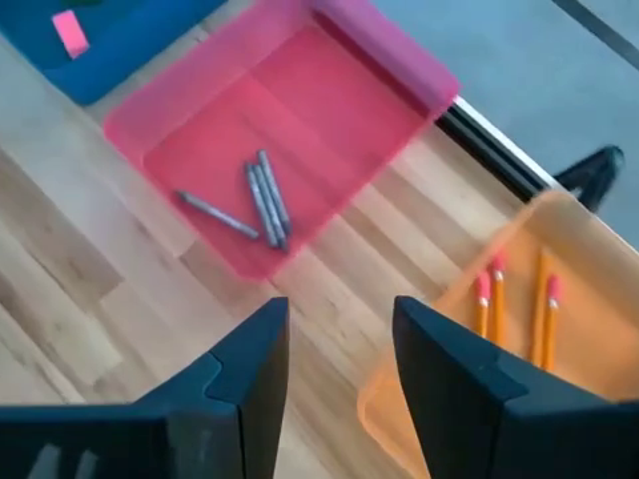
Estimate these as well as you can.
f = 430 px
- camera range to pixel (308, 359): 37 centimetres.
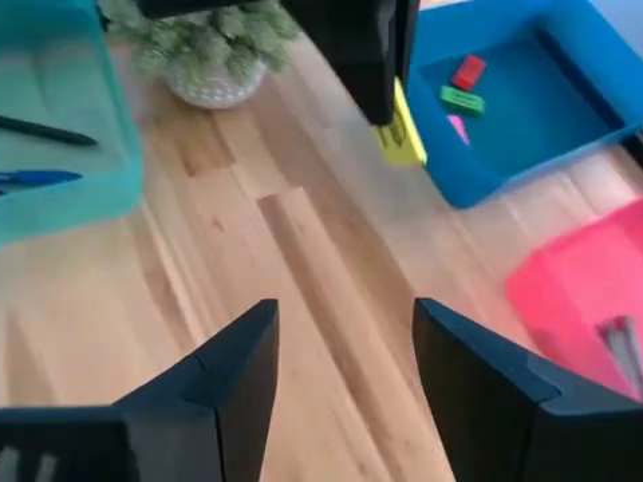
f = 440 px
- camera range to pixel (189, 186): 36 centimetres.
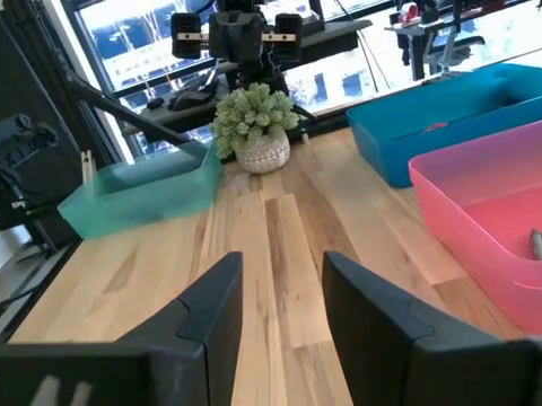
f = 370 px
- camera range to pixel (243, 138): 59 centimetres.
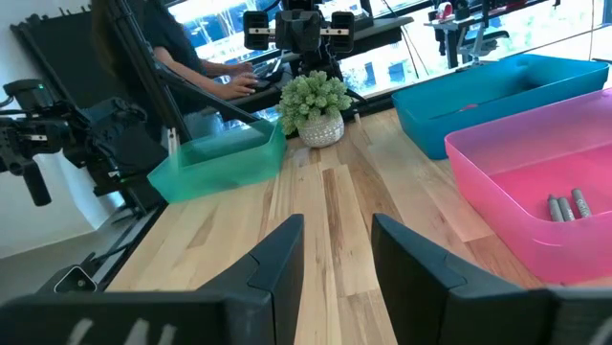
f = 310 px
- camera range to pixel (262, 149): 55 centimetres.
